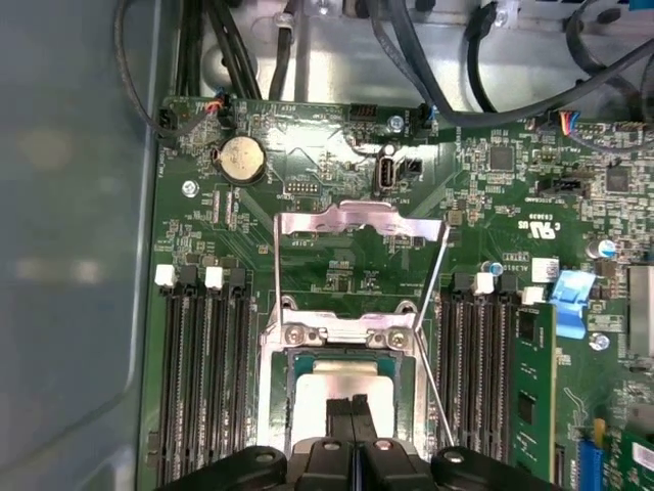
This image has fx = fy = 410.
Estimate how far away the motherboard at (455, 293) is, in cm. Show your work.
True size ~ 22.6 cm
Opposite edges: (151, 293), (646, 294)
Apparent size = sqrt((646 - 151)**2 + (294 - 293)**2) = 495 px
Depth = focal length * true size / apparent size = 410 * 22.6 / 495 = 18.7 cm
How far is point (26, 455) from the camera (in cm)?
11.1
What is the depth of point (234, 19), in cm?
21.1
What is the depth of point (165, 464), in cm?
17.7
